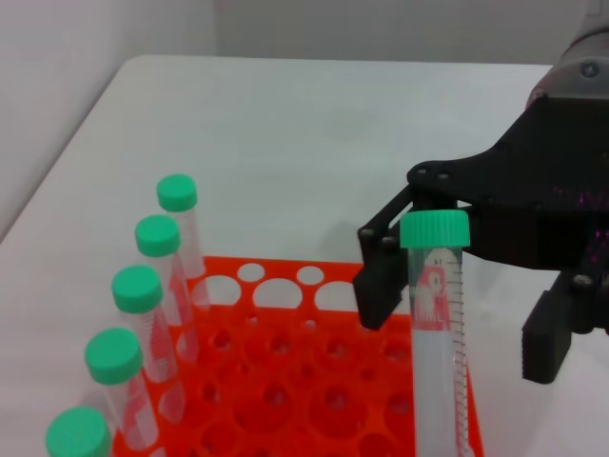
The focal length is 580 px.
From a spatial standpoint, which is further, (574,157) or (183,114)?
(183,114)

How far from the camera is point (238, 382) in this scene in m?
0.327

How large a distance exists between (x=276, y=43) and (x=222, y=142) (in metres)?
0.557

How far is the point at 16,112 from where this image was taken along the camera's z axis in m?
0.509

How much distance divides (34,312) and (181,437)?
182 mm

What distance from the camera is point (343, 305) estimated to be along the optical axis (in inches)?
15.96

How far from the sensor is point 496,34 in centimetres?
99.4

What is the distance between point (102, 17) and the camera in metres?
0.654

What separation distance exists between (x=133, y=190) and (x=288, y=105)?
0.202 meters

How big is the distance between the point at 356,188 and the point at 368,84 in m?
0.197

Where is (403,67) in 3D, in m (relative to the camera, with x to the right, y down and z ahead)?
(0.125, -0.194, 0.690)

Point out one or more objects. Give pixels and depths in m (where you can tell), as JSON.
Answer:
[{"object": "tube", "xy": [437, 333]}, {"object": "rack", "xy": [286, 401], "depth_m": 0.319}]

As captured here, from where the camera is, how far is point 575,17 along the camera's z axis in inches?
37.72

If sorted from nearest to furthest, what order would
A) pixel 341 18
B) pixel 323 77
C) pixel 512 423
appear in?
pixel 512 423
pixel 323 77
pixel 341 18

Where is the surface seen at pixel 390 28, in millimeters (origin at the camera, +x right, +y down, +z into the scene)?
(160, -352, 1012)

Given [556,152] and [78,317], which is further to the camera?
[78,317]

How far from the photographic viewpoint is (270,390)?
326 mm

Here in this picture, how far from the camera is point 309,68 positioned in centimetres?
68.9
